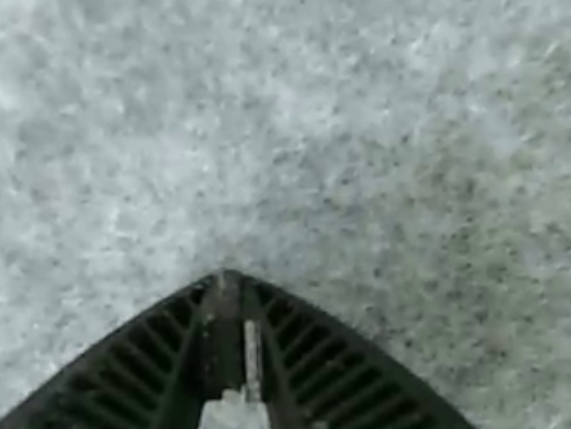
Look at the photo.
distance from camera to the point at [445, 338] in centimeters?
11.6
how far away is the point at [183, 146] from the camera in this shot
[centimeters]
10.2
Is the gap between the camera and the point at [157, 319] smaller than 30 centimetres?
Yes.
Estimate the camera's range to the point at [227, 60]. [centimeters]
9.9
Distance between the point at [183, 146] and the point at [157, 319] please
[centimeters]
2.3
